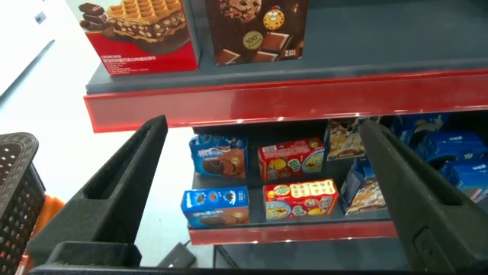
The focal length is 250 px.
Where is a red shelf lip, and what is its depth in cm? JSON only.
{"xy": [305, 99], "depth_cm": 24.1}
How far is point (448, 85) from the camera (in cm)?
23.2
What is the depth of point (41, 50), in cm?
224.1
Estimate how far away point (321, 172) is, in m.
0.594
